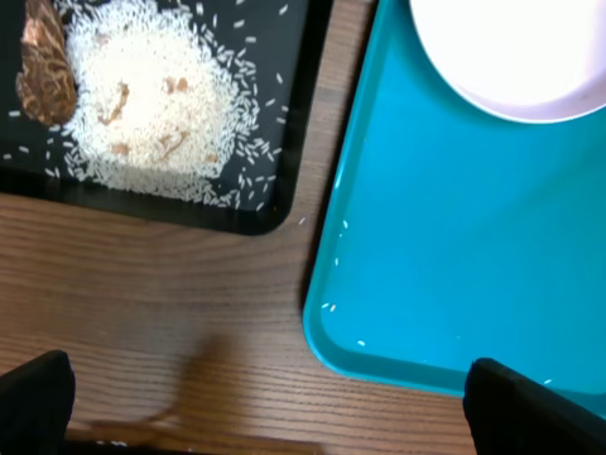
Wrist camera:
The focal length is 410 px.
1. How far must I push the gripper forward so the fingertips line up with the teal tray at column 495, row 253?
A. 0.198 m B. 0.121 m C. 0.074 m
A
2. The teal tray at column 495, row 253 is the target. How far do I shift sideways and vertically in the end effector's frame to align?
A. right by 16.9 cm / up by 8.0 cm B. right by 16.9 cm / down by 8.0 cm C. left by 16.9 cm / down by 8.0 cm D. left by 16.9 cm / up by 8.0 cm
B
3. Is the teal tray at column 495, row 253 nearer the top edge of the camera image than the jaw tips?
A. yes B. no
A
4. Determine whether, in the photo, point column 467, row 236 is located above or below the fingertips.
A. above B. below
A
